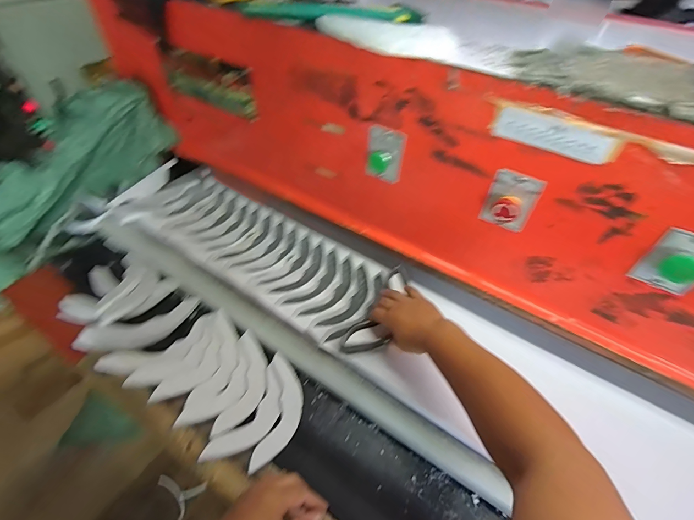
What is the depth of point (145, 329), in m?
0.615
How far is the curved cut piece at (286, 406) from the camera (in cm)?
55.5
